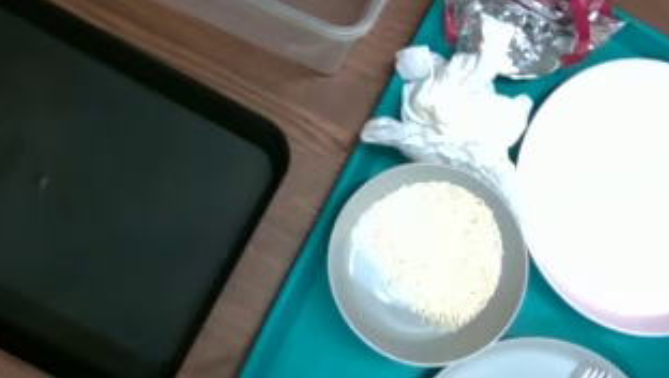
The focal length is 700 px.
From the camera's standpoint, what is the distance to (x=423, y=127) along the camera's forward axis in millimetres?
417

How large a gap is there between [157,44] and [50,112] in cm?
8.0

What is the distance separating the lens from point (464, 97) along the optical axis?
43.8 centimetres

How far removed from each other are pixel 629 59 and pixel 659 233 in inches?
4.88

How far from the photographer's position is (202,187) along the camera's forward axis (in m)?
0.448

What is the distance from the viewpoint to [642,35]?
0.479 metres

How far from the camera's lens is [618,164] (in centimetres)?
47.2

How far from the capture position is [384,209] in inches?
17.39

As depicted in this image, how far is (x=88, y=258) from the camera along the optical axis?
0.435 meters

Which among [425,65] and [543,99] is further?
[543,99]

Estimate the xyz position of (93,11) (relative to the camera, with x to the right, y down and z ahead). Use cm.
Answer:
(-15.4, -11.3, 46.2)

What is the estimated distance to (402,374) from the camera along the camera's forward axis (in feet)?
1.441

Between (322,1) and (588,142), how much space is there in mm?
204

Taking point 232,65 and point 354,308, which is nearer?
point 354,308

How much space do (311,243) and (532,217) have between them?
14.6 cm

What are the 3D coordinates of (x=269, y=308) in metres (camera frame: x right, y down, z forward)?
(-0.041, 0.076, 0.441)

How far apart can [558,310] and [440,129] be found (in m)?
0.145

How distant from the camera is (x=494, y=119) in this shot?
0.440 metres

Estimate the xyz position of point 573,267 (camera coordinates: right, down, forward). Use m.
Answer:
(0.160, 0.052, 0.456)

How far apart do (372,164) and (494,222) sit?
0.286 ft
